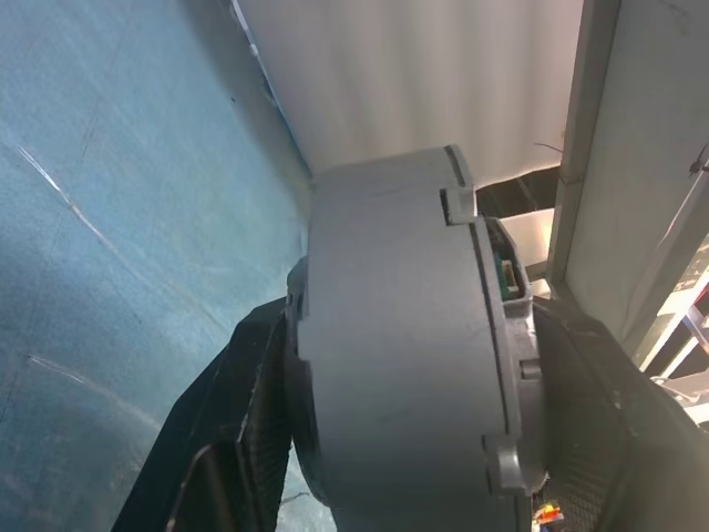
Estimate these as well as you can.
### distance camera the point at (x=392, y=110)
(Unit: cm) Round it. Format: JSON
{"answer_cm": 67}

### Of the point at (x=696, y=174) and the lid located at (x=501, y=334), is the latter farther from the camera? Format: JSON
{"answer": false}

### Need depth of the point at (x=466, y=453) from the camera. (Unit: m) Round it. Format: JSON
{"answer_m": 0.07}

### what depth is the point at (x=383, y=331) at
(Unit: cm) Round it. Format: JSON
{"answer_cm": 7}

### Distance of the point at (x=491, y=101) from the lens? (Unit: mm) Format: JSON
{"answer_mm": 683}

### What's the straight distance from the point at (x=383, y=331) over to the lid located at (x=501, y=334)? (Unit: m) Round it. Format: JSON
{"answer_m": 0.02}

